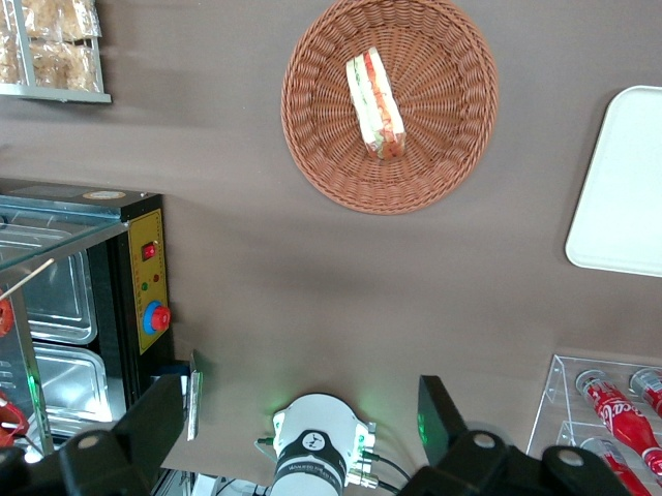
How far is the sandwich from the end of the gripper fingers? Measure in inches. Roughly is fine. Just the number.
17
